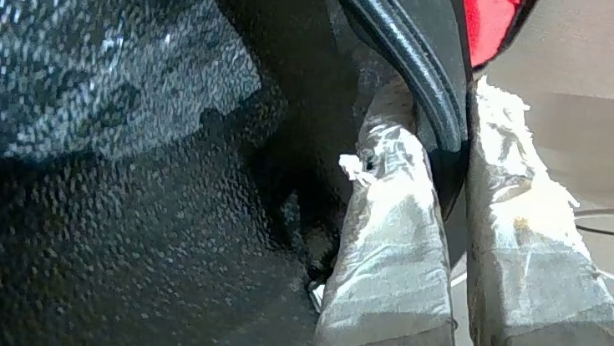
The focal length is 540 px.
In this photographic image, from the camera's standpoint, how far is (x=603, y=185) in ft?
1.514

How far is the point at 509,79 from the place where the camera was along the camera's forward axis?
16.04 inches

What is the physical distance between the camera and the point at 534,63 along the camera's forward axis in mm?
374

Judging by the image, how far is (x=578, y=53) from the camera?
13.32 inches
